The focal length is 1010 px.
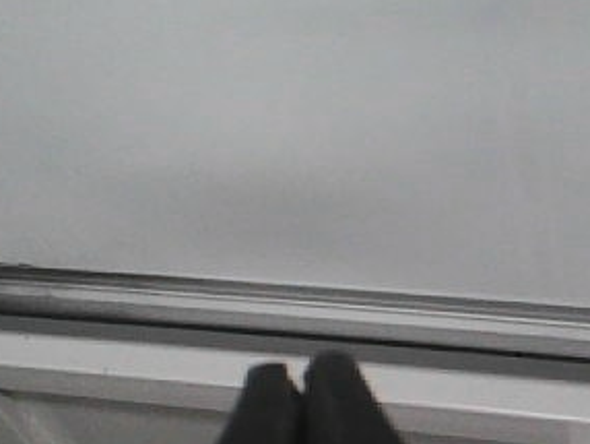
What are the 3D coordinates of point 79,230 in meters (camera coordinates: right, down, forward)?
(-0.062, 0.002, 0.290)

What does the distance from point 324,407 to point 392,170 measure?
144 mm

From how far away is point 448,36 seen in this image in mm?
203

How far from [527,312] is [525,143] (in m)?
0.07

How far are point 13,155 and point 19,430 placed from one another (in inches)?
7.12

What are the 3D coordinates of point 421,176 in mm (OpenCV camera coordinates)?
(30, -11, 238)

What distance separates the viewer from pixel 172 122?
9.60 inches

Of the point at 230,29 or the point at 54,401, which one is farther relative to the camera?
the point at 54,401

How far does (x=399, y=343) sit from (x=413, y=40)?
142mm

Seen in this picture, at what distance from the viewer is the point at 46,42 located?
0.23m

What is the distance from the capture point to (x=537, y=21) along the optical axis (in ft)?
0.64

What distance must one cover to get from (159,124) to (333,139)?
0.04 metres

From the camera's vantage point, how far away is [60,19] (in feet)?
0.74

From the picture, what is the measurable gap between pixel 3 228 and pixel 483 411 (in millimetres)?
155

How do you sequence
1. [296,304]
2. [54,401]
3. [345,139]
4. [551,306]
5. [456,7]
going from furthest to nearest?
[54,401], [296,304], [551,306], [345,139], [456,7]

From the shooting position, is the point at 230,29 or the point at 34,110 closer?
the point at 230,29

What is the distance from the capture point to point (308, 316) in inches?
11.53

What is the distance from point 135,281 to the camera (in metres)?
0.30

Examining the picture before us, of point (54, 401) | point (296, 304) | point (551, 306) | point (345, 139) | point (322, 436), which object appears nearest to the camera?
point (322, 436)

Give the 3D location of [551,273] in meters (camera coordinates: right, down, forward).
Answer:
(0.065, 0.013, 0.256)

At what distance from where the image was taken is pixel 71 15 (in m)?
0.22

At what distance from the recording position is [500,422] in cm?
31.6
